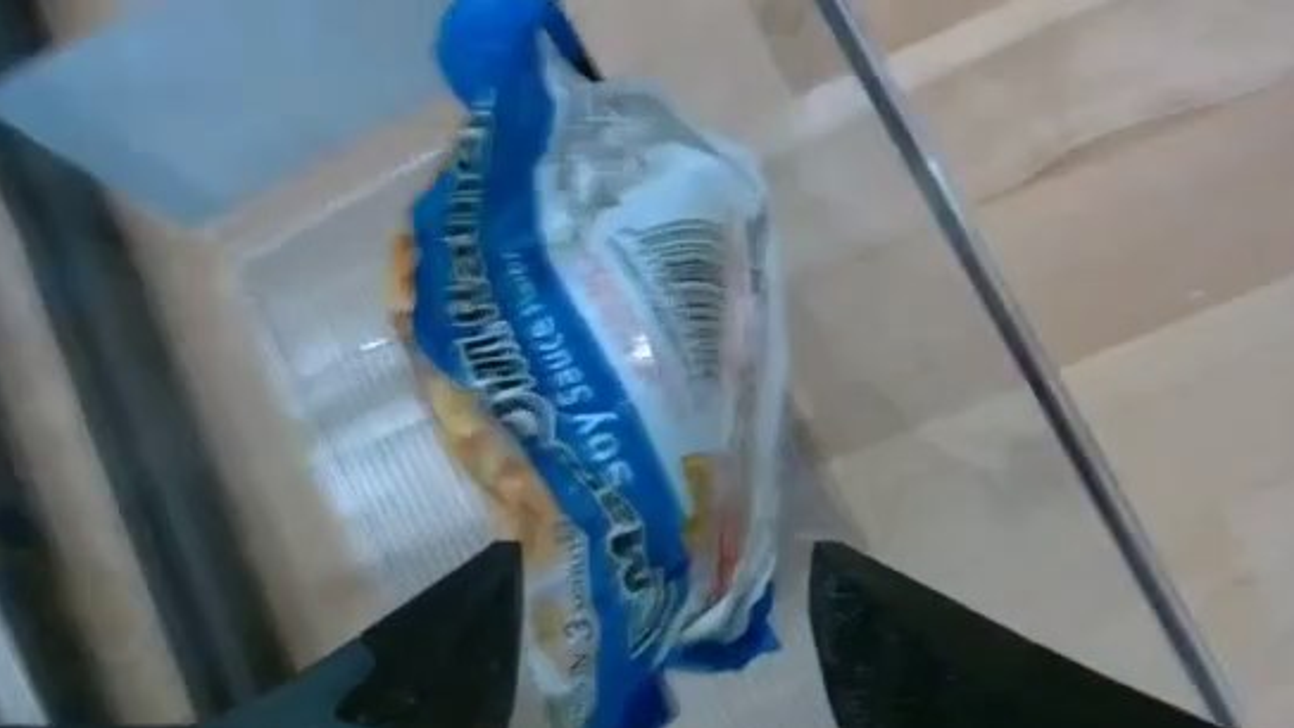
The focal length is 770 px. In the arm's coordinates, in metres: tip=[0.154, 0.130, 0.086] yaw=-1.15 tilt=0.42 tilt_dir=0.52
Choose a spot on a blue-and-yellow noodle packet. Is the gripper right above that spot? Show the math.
Blue-and-yellow noodle packet: pixel (586, 358)
Spot straight below the gripper: (663, 570)
Error right in the picture ~ -0.011 m
Error up in the picture ~ 0.030 m
Picture right, in the arm's axes = (cos(yaw), sin(yaw)) = (cos(-1.15), sin(-1.15)) = (0.408, -0.913)
Picture up, in the arm's axes = (-sin(yaw), cos(yaw)) = (0.913, 0.408)
Move = error right * picture right + error up * picture up = -0.011 * (0.408, -0.913) + 0.030 * (0.913, 0.408) = (0.023, 0.022) m
Target = tip + move = (0.154, 0.130) + (0.023, 0.022) = (0.177, 0.152) m
Distance to move = sqrt(0.023**2 + 0.022**2) = 0.032 m
Lined up (within 0.02 m)? 0.032 >= 0.02, so no
